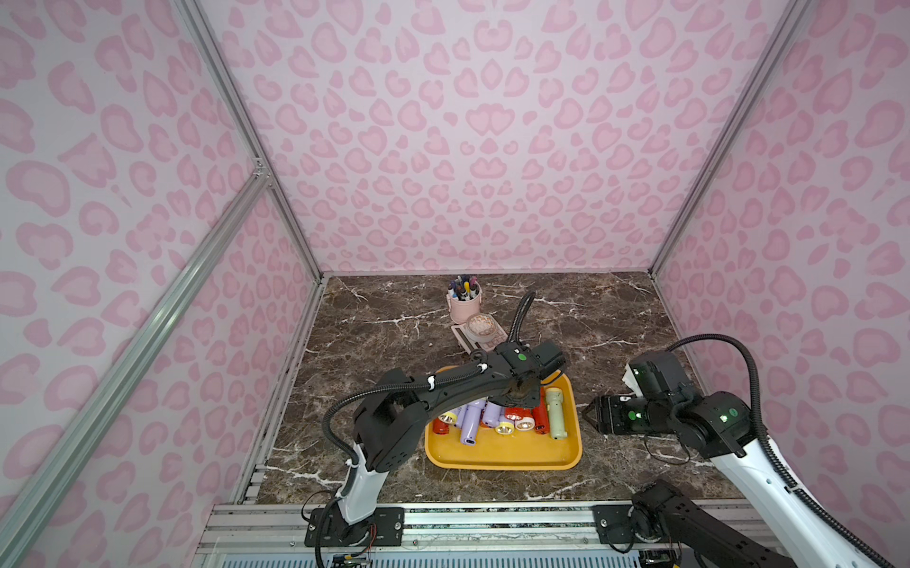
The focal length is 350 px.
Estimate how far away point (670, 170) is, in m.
0.99
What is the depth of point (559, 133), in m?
0.92
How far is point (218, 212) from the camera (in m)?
0.81
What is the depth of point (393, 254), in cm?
121.1
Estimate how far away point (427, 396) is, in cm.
49.7
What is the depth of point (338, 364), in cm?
100.9
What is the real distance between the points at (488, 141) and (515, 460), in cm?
81.0
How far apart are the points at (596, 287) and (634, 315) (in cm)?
15.0
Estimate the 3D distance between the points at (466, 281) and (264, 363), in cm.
60.7
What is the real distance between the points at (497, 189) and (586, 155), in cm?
25.4
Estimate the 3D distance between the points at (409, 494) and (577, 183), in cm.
92.0
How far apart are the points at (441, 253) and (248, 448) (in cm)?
77.9
